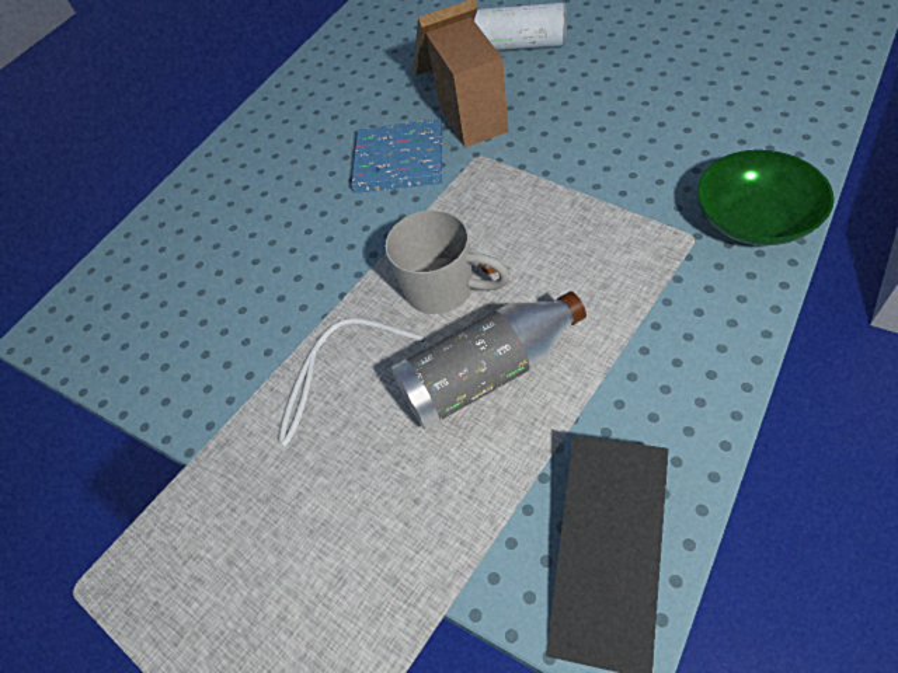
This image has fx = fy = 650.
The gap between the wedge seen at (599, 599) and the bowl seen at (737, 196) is 24.0 cm.
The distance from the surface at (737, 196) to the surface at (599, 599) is 44.9 cm.
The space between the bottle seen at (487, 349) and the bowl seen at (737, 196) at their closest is 16.6 cm.
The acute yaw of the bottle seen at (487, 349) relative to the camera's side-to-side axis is 29°.
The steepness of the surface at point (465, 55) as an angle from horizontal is 0°.
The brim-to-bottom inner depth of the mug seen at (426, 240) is 6.7 cm.
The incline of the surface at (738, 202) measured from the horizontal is 1°.
